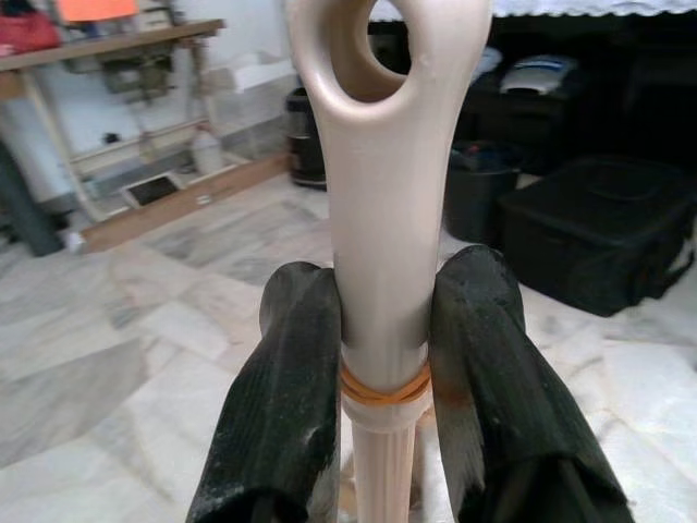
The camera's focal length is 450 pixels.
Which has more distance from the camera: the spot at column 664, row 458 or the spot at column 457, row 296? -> spot at column 664, row 458
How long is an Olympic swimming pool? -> 50 metres
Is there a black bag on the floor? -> Yes, on the right.
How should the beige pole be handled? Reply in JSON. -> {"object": "beige pole", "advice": "Grip it firmly around the shaft and keep it steady so it doesn't slip or tip."}
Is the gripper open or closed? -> The gripper is partly open, with its fingers on either side of a beige pole.
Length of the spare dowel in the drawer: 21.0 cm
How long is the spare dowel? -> 21.0 cm
